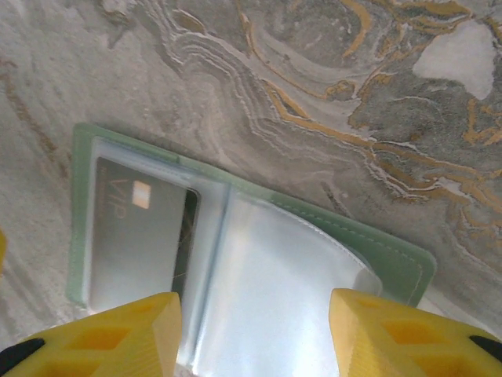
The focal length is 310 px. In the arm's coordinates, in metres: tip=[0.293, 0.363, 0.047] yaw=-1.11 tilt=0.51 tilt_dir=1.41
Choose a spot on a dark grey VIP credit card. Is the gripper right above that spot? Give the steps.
Dark grey VIP credit card: pixel (136, 236)
Going straight down, the gripper lands at: (284, 270)
Offset right in the picture: about -0.072 m
Offset up in the picture: about 0.006 m
Picture right, in the arm's axes = (cos(yaw), sin(yaw)) = (cos(-1.11), sin(-1.11)) = (0.445, -0.896)
Picture up, in the arm's axes = (-sin(yaw), cos(yaw)) = (0.896, 0.445)
Move = offset right * picture right + offset up * picture up = -0.072 * (0.445, -0.896) + 0.006 * (0.896, 0.445) = (-0.027, 0.067) m
New position = tip + move = (0.293, 0.363) + (-0.027, 0.067) = (0.266, 0.430) m
Distance to move = sqrt((-0.027)^2 + 0.067^2) = 0.072 m
Lined up (within 0.02 m)? 0.072 >= 0.02, so no
